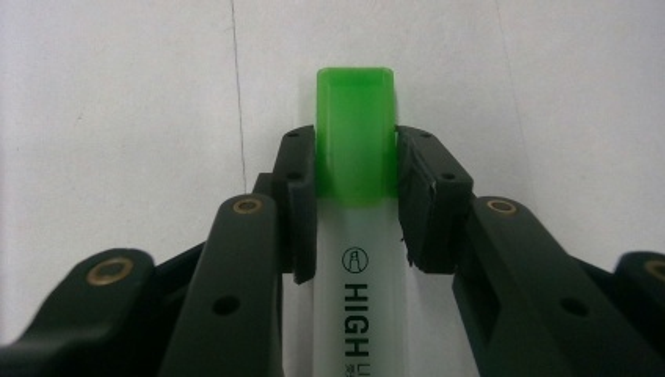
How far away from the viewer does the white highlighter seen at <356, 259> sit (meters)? 0.090
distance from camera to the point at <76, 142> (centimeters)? 11.6
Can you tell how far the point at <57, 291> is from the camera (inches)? 2.2
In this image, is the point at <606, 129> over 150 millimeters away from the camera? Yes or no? No.
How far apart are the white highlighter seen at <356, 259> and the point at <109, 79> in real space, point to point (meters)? 0.107
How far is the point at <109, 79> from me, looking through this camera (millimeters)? 119
